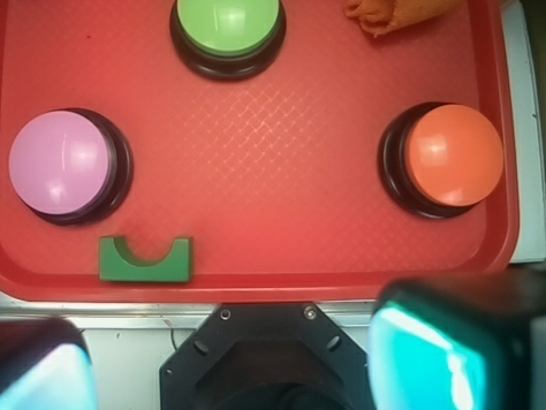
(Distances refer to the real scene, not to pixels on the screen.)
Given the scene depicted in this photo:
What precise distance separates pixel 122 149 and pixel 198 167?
5.6 centimetres

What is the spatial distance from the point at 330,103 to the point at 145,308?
20.8 centimetres

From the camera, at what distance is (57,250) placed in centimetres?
26.7

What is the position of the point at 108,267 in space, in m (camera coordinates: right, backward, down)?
(-0.109, -0.244, 0.042)

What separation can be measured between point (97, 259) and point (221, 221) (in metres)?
0.10

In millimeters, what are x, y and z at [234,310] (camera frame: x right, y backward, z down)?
(-27, -270, 75)

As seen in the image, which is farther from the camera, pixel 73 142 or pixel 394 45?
pixel 394 45

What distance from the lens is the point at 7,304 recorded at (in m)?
0.26

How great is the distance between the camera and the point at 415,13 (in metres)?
0.28

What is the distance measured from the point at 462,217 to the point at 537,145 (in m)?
0.09

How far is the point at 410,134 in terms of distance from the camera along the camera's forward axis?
0.26 m

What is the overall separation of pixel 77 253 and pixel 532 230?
14.10 inches

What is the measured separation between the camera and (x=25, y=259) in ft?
0.87

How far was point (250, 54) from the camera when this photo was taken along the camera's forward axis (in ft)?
0.87

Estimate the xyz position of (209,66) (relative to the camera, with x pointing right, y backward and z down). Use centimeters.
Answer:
(-4.6, -27.1, -10.1)

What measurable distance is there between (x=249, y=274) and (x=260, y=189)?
64mm

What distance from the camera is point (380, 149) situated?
0.29 meters

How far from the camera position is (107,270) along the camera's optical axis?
24.4cm

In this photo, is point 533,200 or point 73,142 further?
point 533,200

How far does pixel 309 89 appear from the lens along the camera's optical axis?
0.29 meters
